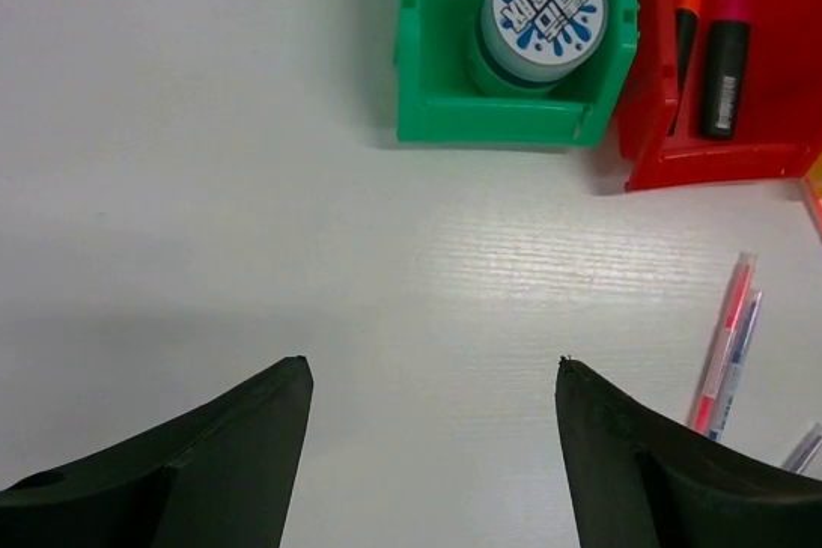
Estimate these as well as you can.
Which way to the purple-capped highlighter from the tool tip, left or right?

right

Need the left-right offset of the pink pen at (x=705, y=401) wrt the fingertips. (in m)

0.178 meters right

How far is the blue pen at (x=735, y=371) laterally from where the fingertips are? (in m)

0.199 meters right

